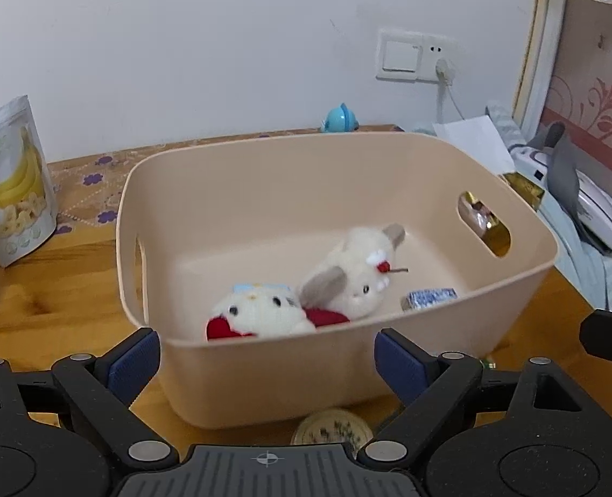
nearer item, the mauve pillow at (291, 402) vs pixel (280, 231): no mauve pillow in view
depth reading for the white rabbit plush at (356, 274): 311 millimetres
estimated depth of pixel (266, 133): 635 millimetres
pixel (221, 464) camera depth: 58 millimetres
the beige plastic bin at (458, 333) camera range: 237 millimetres
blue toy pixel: (339, 119)
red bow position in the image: (219, 327)
